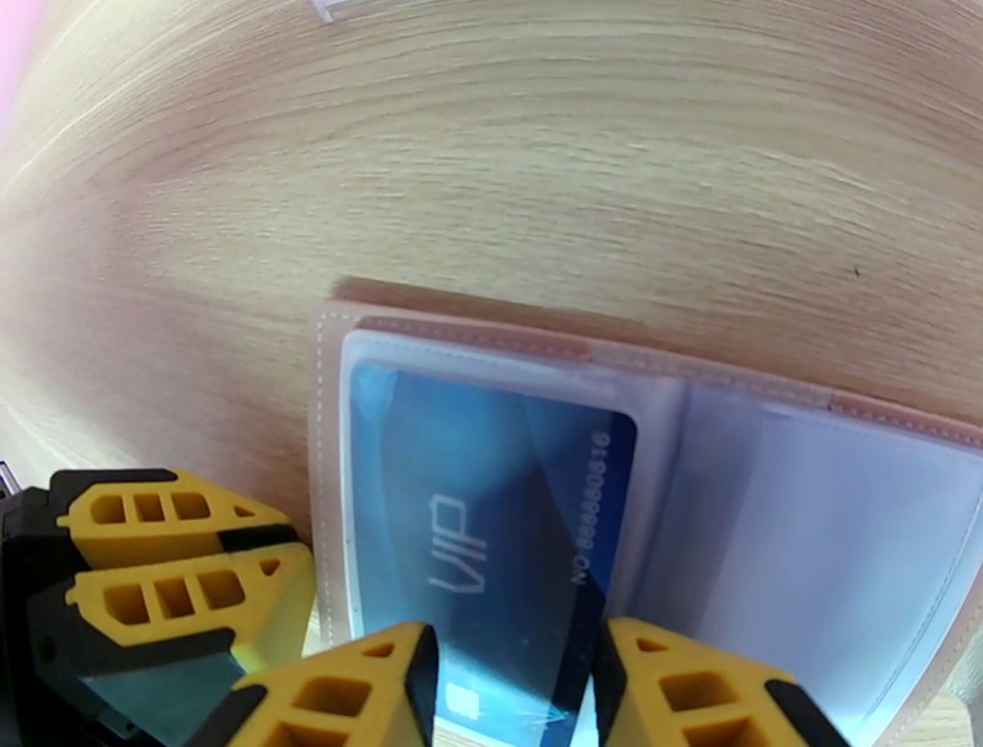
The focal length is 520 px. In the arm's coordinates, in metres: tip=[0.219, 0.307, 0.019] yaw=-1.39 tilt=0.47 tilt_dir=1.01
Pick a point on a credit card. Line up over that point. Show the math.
Credit card: pixel (493, 539)
Spot straight below the gripper: (527, 632)
Error right in the image ≈ -0.007 m
Error up in the image ≈ 0.020 m
Image right, in the arm's axes = (cos(yaw), sin(yaw)) = (cos(-1.39), sin(-1.39)) = (0.180, -0.984)
Image up, in the arm's axes = (-sin(yaw), cos(yaw)) = (0.984, 0.180)
Move = error right × image right + error up × image up = -0.007 × (0.180, -0.984) + 0.020 × (0.984, 0.180) = (0.018, 0.010) m
Goal = tip + move = (0.219, 0.307) + (0.018, 0.010) = (0.237, 0.317) m
Length of the move = √(0.018² + 0.010²) = 0.021 m
Lined up to begin with (within 0.02 m)? 0.021 ≥ 0.02, so no
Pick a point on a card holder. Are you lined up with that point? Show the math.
Card holder: pixel (517, 369)
Spot straight below the gripper: (527, 632)
Error right in the image ≈ -0.003 m
Error up in the image ≈ 0.051 m
Image right, in the arm's axes = (cos(yaw), sin(yaw)) = (cos(-1.39), sin(-1.39)) = (0.180, -0.984)
Image up, in the arm's axes = (-sin(yaw), cos(yaw)) = (0.984, 0.180)
Move = error right × image right + error up × image up = -0.003 × (0.180, -0.984) + 0.051 × (0.984, 0.180) = (0.050, 0.012) m
Goal = tip + move = (0.219, 0.307) + (0.050, 0.012) = (0.269, 0.319) m
Length of the move = √(0.050² + 0.012²) = 0.051 m
Lined up (within 0.02 m)? 0.051 ≥ 0.02, so no
